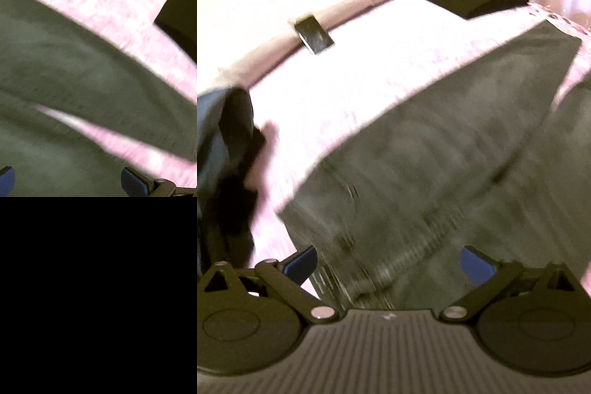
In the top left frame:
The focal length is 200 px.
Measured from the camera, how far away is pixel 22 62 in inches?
13.02

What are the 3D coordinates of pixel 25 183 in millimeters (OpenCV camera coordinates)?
(-109, 129, 272)

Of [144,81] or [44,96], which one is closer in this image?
[44,96]

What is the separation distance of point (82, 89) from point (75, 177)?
0.157 metres

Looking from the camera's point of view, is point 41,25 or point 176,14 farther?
point 176,14

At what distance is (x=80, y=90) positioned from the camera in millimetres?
366

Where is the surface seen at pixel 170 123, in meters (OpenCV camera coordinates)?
(0.165, 0.054, 0.438)

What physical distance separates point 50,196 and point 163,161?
25.1 centimetres

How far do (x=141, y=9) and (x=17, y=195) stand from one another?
0.533 metres

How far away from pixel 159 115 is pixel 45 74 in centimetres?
25.6

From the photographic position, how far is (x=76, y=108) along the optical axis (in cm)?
35.3

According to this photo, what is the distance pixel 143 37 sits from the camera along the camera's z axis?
0.489 metres

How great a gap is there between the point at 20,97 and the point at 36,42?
0.368 feet

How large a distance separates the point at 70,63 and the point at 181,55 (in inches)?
13.26

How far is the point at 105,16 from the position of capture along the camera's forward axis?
0.455 meters

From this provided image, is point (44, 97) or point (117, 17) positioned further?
point (117, 17)

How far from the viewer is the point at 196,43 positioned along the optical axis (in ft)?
1.621

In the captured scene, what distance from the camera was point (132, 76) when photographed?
431mm

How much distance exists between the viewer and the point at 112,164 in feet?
1.141

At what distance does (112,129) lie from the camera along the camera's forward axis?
1.227 ft

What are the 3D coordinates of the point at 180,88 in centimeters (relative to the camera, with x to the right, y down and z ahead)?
(21.2, -2.9, 49.4)
